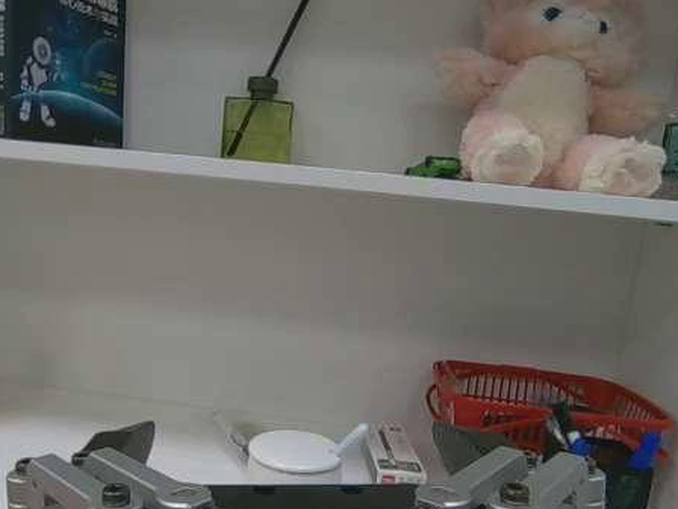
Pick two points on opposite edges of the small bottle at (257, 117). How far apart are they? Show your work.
Physical span ≈ 8.3 cm
Endpoints: (225, 115), (291, 121)
Span in pixels = √((291 − 225)² + (121 − 115)²) = 66 px
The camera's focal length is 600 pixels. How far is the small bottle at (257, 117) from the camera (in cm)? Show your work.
Distance from the camera = focal length × physical span ÷ span in pixels = 600 × 8.3 ÷ 66 = 75.5 cm
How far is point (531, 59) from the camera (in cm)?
65.0
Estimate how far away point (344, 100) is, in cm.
76.1
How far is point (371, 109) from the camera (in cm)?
75.9
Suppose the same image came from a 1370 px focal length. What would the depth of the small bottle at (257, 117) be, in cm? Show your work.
Distance from the camera = focal length × physical span ÷ span in pixels = 1370 × 8.3 ÷ 66 = 172.3 cm
